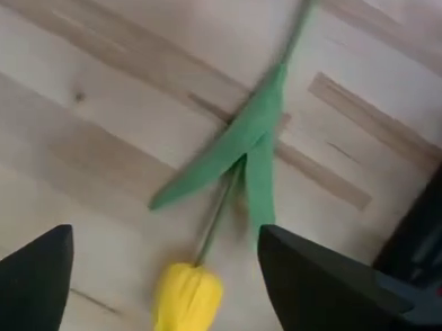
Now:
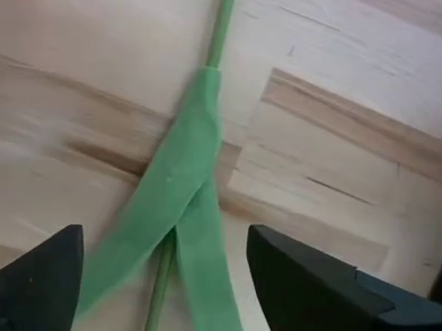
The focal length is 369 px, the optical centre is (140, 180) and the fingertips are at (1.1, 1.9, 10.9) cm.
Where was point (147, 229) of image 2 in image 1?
[228, 152]
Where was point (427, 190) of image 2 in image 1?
[401, 164]
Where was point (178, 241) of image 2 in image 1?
[246, 163]
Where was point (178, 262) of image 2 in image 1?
[244, 178]
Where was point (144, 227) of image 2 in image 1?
[227, 152]
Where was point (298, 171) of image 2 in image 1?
[323, 137]
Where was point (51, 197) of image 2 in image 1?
[174, 126]
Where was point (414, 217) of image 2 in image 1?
[390, 180]
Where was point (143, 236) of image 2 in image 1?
[226, 157]
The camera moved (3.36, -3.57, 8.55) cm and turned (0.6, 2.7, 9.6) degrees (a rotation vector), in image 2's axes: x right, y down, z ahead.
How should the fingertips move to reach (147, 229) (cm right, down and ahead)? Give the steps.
In image 1: (228, 152)
Lens distortion: small
Without the rotation = (228, 152) rotated by (-0.6, -2.7, -9.6) degrees = (204, 143)
Shift in y = 143 - 229 = -86 px
Pixels from centre = 143 - 180 = -37 px
Depth = (focal length · move down - pixels from centre · move ahead) / shift = (369 · (-3.57) - (-37) · 8.55) / (-86) = (-1317.33 - (-316.35)) / (-86) = -1000.98 / (-86) = 11.6 cm
Right of the camera = (x - centre x) · depth / focal length = (147 - 140) · 11.6 / 369 = 0.2 cm
Down from the camera = (y - centre y) · depth / focal length = (229 - 180) · 11.6 / 369 = 1.5 cm
Offset = (right, down, depth) - fingertips = (0.2, 1.5, 11.6) - (1.1, 1.9, 10.9) = (-0.9, -0.4, 0.7) cm
Between the fingers? maybe
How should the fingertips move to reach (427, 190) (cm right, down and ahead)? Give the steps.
In image 1: (401, 164)
Lens distortion: small
Without the rotation = (401, 164) rotated by (-0.6, -2.7, -9.6) degrees = (370, 128)
Shift in y = 128 - 190 = -62 px
Pixels from centre = 128 - 180 = -52 px
Depth = (focal length · move down - pixels from centre · move ahead) / shift = (369 · (-3.57) - (-52) · 8.55) / (-62) = (-1317.33 - (-444.6)) / (-62) = -872.73 / (-62) = 14.1 cm
Right of the camera ≈ 11.2 cm
Down from the camera ≈ 0.4 cm
Offset = (right, down, depth) - fingertips = (11.2, 0.4, 14.1) - (1.1, 1.9, 10.9) = (10.1, -1.5, 3.2) cm
Between the fingers? no
